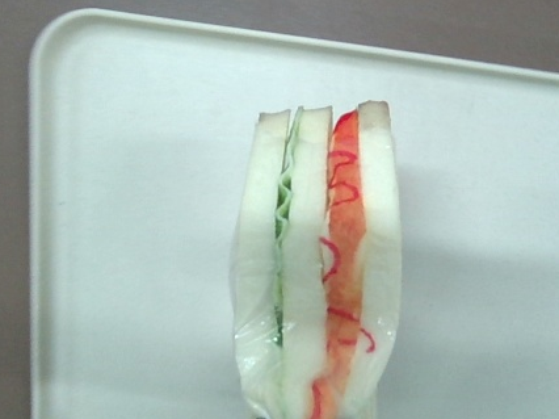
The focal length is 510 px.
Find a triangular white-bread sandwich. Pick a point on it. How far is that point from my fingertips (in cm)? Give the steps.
Where the fingertips would meet: at (310, 417), depth ≈ 16.3 cm
Triangular white-bread sandwich: at (316, 247), depth ≈ 13.2 cm
Ahead = object depth − fingertip depth = 13.2 − 16.3 = -3.1 cm
Right of the fingertips ≈ 0.4 cm
Down from the fingertips ≈ -5.4 cm
Distance = √(ahead² + right² + down²) = √((-3.1)² + 0.4² + (-5.4)²) = 6.2 cm
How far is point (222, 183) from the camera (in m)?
0.29
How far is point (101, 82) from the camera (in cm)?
27.2
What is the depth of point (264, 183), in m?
0.14
